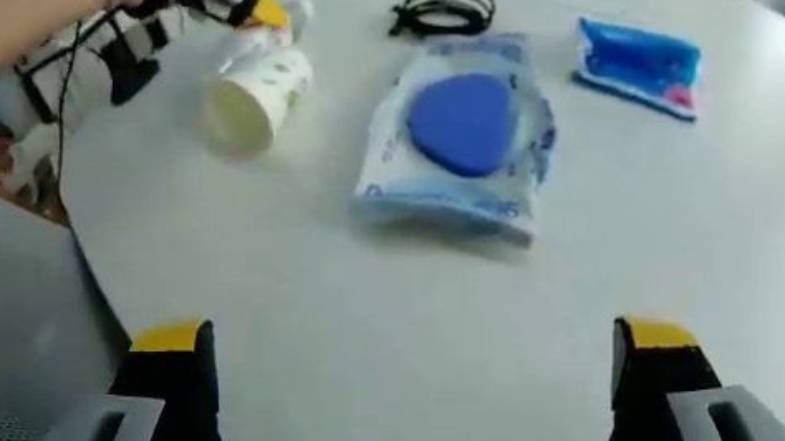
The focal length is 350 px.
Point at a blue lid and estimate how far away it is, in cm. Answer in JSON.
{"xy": [461, 116], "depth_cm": 24.9}
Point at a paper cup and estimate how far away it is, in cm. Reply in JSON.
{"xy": [250, 100], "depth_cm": 22.6}
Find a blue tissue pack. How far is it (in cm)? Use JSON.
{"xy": [641, 67], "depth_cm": 27.0}
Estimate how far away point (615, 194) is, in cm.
20.2
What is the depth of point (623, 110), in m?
0.26
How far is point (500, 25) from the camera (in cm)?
37.0
